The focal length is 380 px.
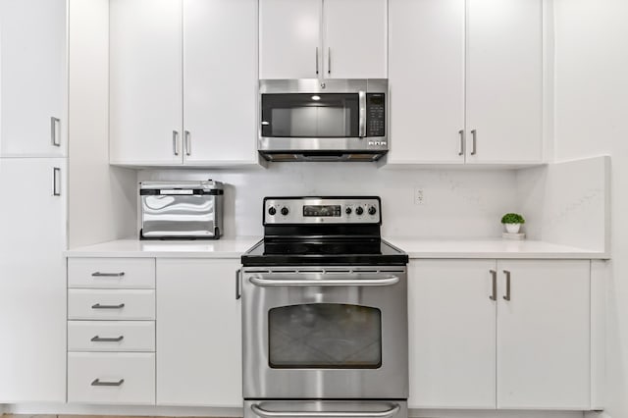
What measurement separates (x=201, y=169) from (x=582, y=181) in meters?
2.04

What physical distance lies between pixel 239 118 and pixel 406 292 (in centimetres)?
123

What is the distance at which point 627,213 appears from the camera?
1555 mm

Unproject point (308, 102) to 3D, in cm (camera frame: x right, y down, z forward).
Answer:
(-3, -56, 197)

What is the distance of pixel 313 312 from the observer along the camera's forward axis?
1.66 metres

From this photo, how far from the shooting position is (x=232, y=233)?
7.80 feet

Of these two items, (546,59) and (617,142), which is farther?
(546,59)

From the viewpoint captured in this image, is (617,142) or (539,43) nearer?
(617,142)

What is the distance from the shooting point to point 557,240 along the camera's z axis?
197 centimetres

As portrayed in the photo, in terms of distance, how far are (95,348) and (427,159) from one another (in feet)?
6.18

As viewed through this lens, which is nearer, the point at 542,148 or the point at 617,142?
the point at 617,142

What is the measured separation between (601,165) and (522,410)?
3.87 ft

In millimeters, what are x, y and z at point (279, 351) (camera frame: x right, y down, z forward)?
(-156, 638, 1688)

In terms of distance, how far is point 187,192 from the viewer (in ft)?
7.18

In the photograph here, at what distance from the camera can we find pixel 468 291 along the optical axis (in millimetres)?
1712

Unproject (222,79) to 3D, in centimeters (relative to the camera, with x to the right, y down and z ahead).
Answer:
(-49, -69, 202)

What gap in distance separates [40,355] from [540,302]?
2.31 m

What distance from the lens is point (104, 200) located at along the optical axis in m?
2.06

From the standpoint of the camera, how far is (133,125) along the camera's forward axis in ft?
6.76

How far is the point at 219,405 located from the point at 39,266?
1074 millimetres

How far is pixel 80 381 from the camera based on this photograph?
1.76m
